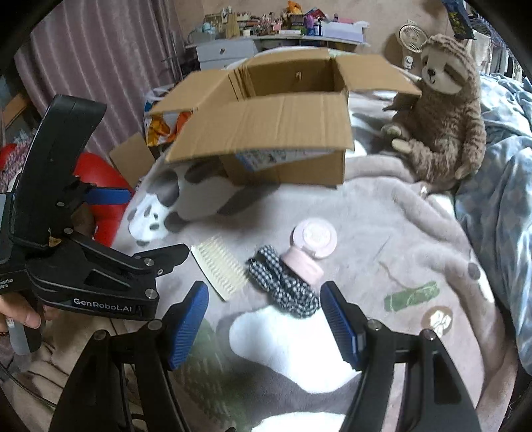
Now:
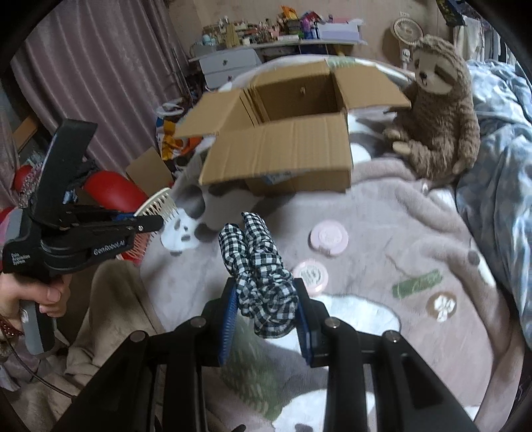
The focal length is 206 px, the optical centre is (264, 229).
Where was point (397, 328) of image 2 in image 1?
hidden
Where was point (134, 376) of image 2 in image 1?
on the gripper
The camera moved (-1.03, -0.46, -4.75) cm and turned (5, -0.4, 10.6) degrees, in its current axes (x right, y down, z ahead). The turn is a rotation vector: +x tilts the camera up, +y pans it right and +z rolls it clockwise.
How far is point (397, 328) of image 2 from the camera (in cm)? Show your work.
In image 1: hidden, so can't triangulate
Estimated depth ~ 20.0 cm
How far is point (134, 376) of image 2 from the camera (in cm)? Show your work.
In image 1: it moves with the camera, so can't triangulate
Estimated depth ~ 4.4 cm
